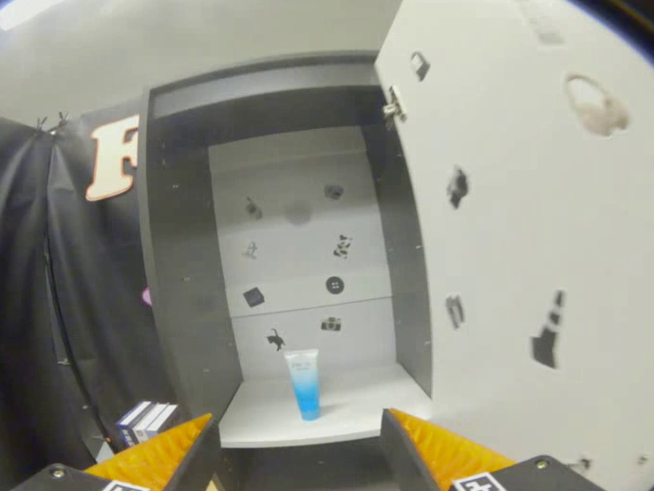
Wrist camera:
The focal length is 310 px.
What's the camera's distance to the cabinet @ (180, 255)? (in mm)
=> 442 millimeters
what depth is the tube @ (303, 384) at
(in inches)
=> 16.7 inches
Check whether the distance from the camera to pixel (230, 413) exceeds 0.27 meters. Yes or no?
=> yes
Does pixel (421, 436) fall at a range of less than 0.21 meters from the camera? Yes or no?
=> yes
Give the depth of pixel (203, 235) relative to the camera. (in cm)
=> 57.4 centimeters
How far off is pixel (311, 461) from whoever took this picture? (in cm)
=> 50.3 centimeters
